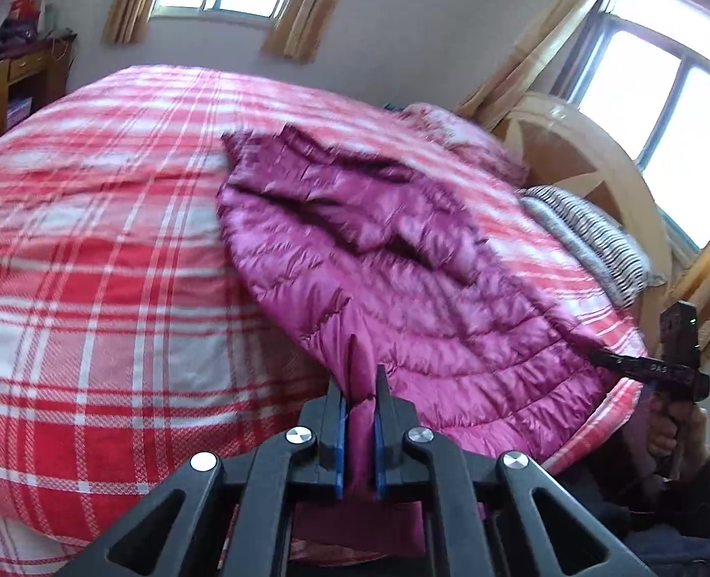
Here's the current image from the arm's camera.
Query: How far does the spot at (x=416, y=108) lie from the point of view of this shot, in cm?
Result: That's 130.7cm.
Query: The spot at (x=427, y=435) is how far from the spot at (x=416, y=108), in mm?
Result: Straight line: 1554mm.
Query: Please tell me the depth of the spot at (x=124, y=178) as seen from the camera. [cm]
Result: It's 28.5cm away.
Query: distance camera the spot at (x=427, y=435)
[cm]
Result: It's 7.7cm away.
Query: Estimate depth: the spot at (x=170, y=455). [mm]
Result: 132mm from the camera.
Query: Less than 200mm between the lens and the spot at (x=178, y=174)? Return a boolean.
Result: False
